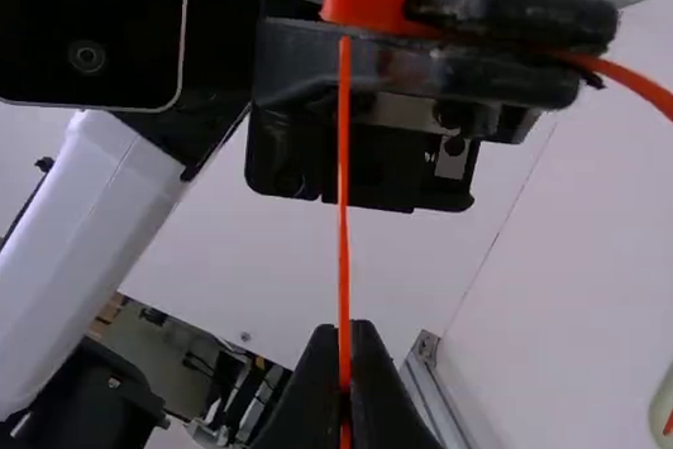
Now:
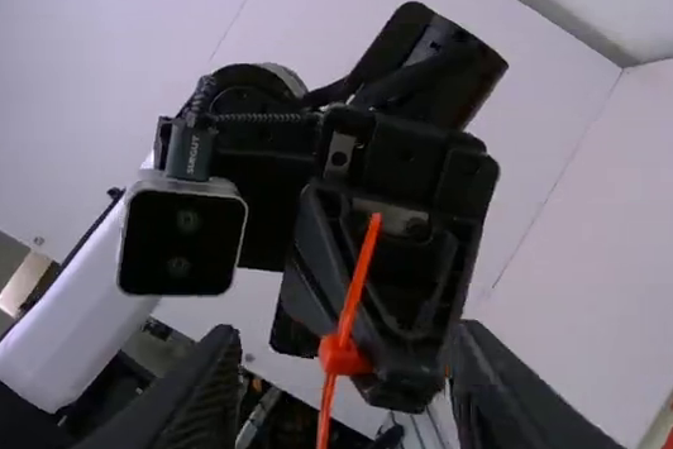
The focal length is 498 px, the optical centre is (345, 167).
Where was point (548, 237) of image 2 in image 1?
[546, 190]
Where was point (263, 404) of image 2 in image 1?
[268, 381]
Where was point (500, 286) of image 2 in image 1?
[499, 244]
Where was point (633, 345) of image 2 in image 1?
[642, 293]
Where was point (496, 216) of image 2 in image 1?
[491, 173]
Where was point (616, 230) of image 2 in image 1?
[617, 176]
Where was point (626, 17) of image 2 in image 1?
out of view
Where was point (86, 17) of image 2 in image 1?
out of view
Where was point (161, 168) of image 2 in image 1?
moved
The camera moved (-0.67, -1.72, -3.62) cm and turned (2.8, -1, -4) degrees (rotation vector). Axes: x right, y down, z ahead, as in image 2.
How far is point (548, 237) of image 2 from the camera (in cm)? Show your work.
Same point in image 1: (546, 190)
Lens distortion: small
With the camera's turn undone = (546, 190) rotated by (-2.8, 1, 4) degrees = (554, 229)
Shift in y = 229 - 237 = -8 px, too small to triangulate
Depth ≈ 78.0 cm
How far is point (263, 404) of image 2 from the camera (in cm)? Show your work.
Same point in image 1: (268, 381)
Lens distortion: small
With the camera's turn undone = (268, 381) rotated by (-2.8, 1, 4) degrees = (259, 404)
Shift in x = 259 - 263 = -4 px, too small to triangulate
Depth ≈ 167.6 cm
